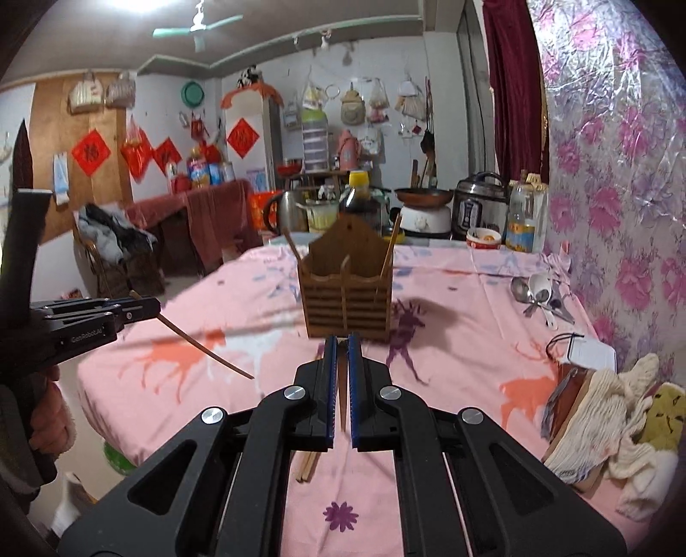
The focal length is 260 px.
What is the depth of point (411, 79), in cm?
197.3
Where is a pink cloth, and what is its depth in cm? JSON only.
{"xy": [472, 348], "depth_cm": 37.2}
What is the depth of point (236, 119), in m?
2.271
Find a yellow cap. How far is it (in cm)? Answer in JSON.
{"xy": [358, 178], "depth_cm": 42.3}
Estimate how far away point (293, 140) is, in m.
2.547
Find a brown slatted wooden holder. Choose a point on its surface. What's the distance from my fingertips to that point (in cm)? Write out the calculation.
Where the fingertips would meet: at (345, 346), depth ≈ 12.9 cm
Brown slatted wooden holder: at (346, 292), depth ≈ 40.7 cm
Forward = object depth - fingertip depth = 40.7 - 12.9 = 27.8 cm
Right of the fingertips ≈ 0.4 cm
Down from the fingertips ≈ -0.8 cm
Distance = sqrt(forward^2 + right^2 + down^2) = sqrt(27.8^2 + 0.4^2 + (-0.8)^2) = 27.8 cm
